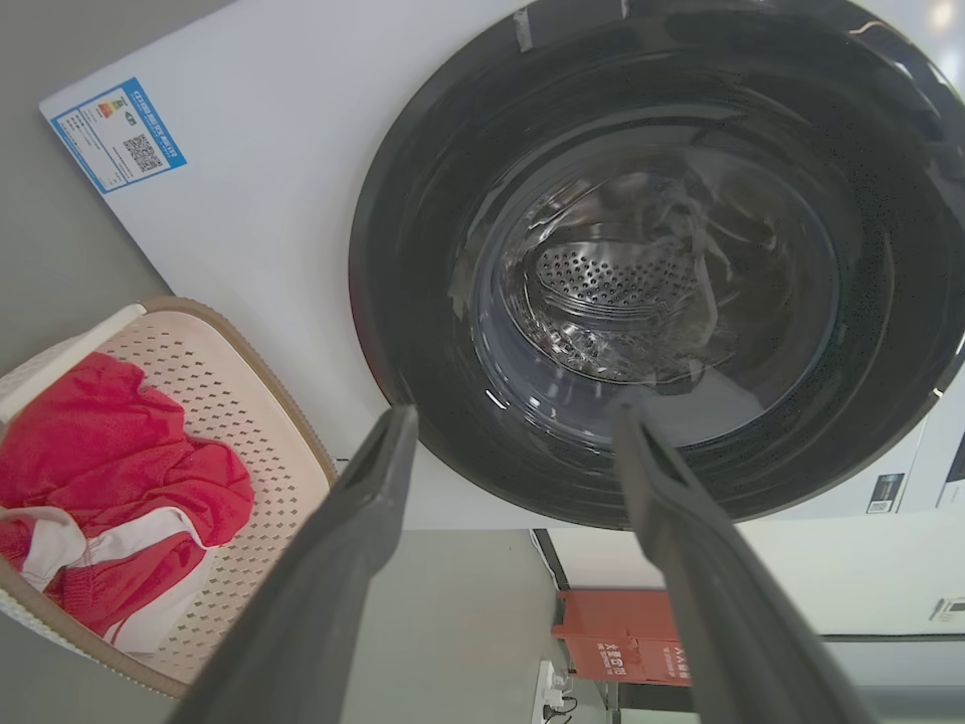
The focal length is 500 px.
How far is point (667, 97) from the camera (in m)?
0.343
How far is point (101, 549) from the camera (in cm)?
37.8
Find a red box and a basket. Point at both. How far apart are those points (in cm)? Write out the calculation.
Red box: pixel (622, 644), depth ≈ 188.2 cm
Basket: pixel (212, 393), depth ≈ 49.2 cm
Difference in the image plane ≈ 121.4 cm
Depth difference = 188.2 − 49.2 = 139.0 cm
Distance = √(difference in the image plane² + depth difference²) = √(121.4² + 139.0²) = 184.6 cm
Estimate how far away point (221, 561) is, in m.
0.519
